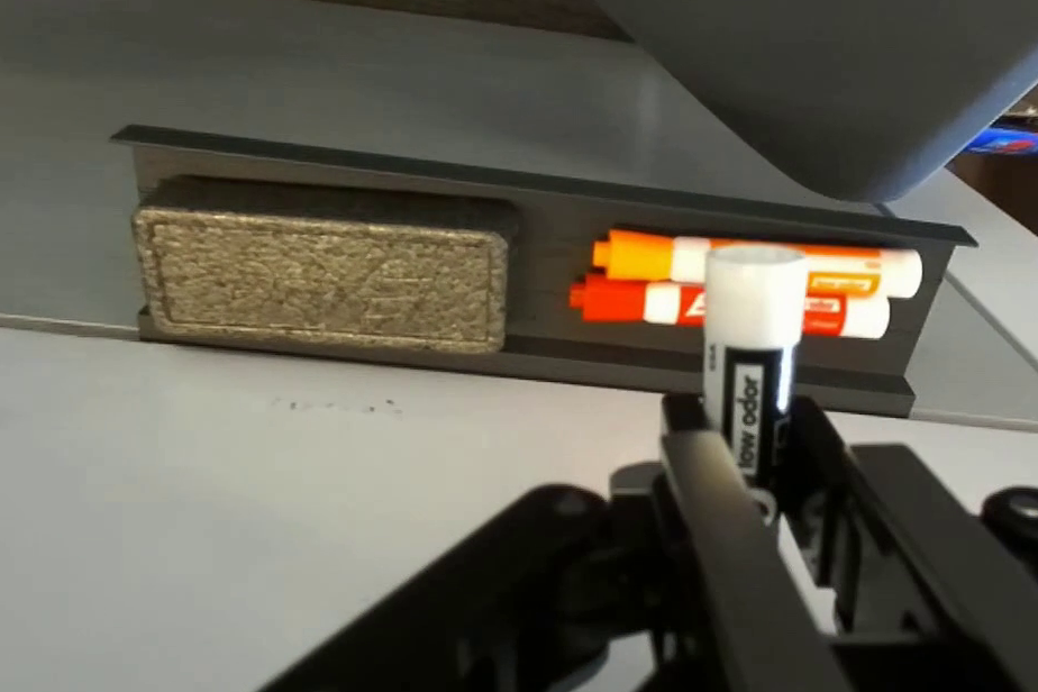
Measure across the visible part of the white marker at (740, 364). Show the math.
Actual span ≈ 1.6 cm
Endpoints: (704, 364), (793, 366)
Span in the image = sqrt((793 - 704)^2 + (366 - 364)^2) = 89 px
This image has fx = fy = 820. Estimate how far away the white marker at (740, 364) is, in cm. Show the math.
Distance from the camera = focal length * actual span / span in the image = 820 * 1.6 / 89 = 14.7 cm
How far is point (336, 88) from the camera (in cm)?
71.4
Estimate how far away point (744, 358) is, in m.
0.145
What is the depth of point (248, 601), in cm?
21.3
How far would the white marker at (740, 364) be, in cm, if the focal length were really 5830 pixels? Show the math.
Distance from the camera = focal length * actual span / span in the image = 5830 * 1.6 / 89 = 104.8 cm
